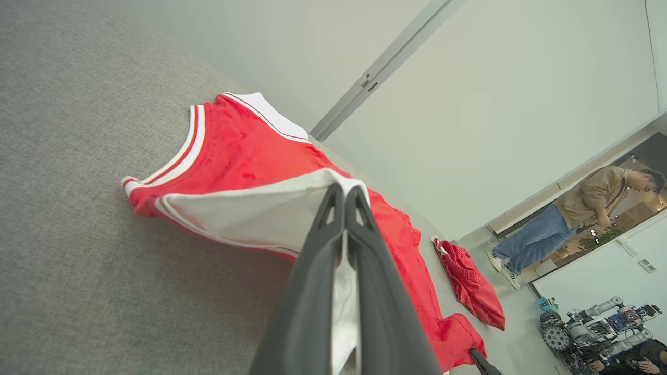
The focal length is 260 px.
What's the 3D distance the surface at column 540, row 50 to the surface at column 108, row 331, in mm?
1064 mm.
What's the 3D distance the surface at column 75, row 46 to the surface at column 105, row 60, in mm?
24 mm.
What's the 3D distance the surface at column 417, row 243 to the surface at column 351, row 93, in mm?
471 mm.
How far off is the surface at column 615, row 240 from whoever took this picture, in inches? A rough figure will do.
104 in.
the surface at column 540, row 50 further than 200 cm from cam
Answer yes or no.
No.
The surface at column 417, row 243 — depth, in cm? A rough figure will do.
47 cm.
